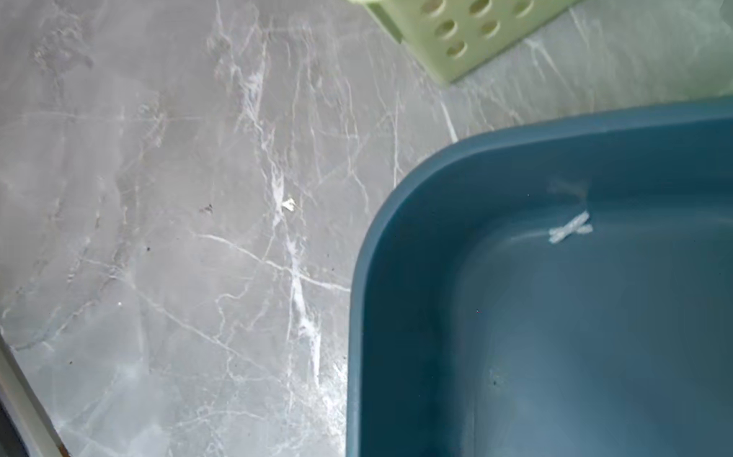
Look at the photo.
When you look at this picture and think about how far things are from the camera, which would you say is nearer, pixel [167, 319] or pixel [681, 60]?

The nearer one is pixel [681, 60].

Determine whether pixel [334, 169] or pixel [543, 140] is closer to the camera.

Closer: pixel [543, 140]

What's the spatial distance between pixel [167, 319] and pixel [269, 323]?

Around 70 mm, point to point.

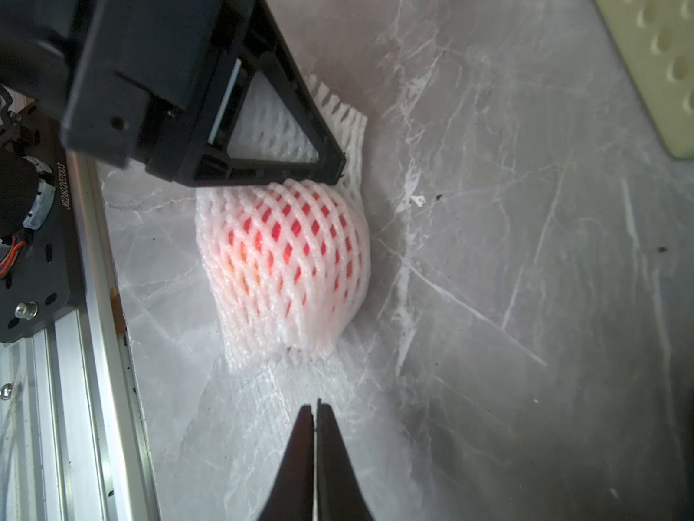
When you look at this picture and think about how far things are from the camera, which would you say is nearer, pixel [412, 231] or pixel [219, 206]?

The nearer one is pixel [219, 206].

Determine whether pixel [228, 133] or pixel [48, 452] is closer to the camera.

Closer: pixel [228, 133]

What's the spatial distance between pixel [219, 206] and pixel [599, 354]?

Around 177 mm, point to point.

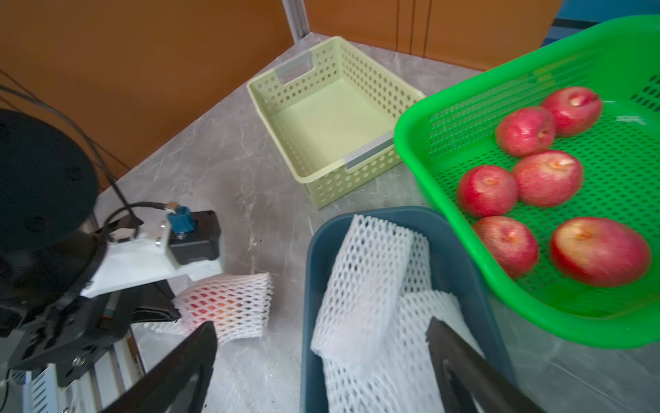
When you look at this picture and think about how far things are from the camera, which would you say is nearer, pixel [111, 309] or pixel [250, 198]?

The nearer one is pixel [111, 309].

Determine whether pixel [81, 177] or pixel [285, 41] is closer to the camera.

Closer: pixel [81, 177]

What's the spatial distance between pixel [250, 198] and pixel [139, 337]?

Around 241 mm, point to point.

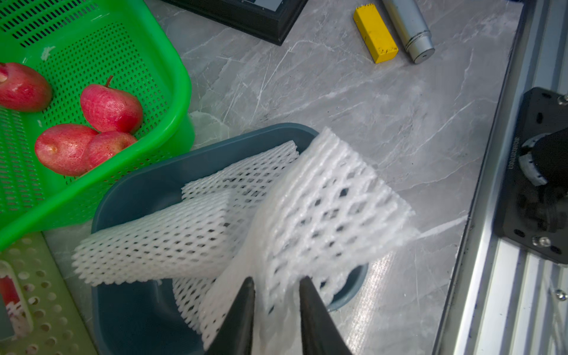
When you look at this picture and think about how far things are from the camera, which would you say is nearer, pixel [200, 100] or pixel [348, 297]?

The nearer one is pixel [348, 297].

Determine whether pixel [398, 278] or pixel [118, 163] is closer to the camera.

Closer: pixel [118, 163]

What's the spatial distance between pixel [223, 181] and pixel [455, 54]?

Around 368 mm, point to point.

